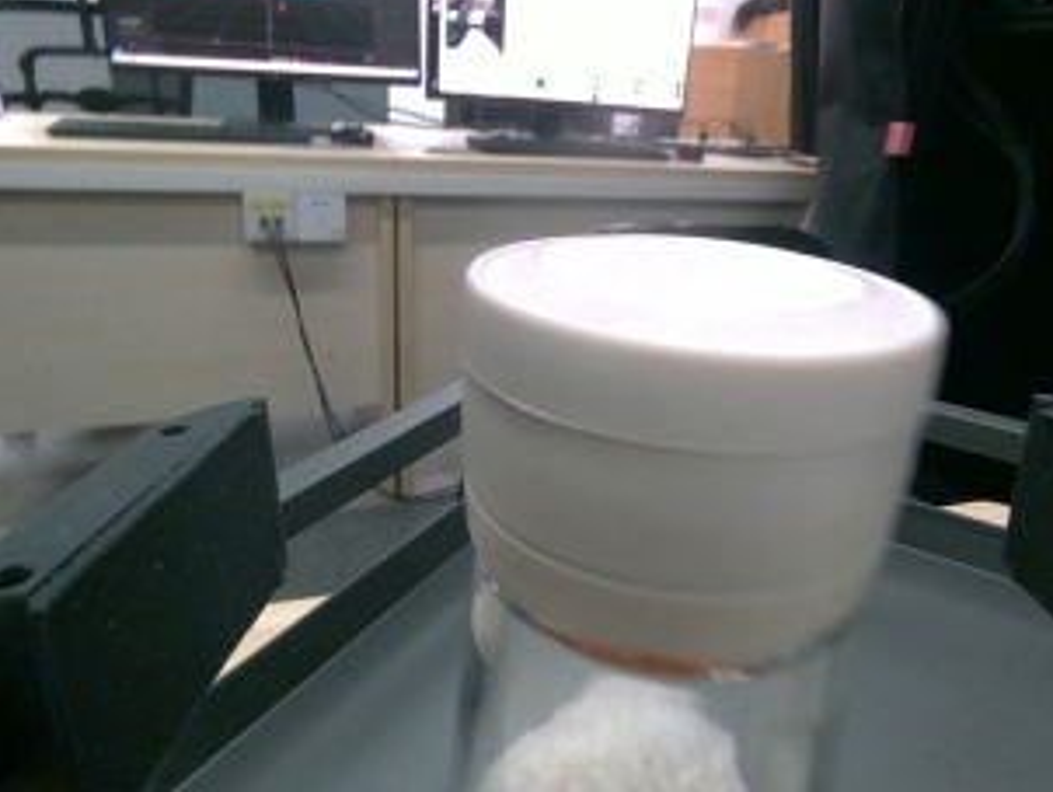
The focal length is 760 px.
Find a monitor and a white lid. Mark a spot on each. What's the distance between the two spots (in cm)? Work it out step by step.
Monitor: pixel (277, 19), depth ~ 157.5 cm
White lid: pixel (706, 371), depth ~ 8.5 cm
Offset in the image plane ~ 97.0 cm
Depth offset = 157.5 - 8.5 = 149.0 cm
Distance = sqrt(offset in the image plane**2 + depth offset**2) = sqrt(97.0**2 + 149.0**2) = 177.8 cm
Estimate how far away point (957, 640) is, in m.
0.265
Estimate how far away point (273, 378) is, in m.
1.486
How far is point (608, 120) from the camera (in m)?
1.831
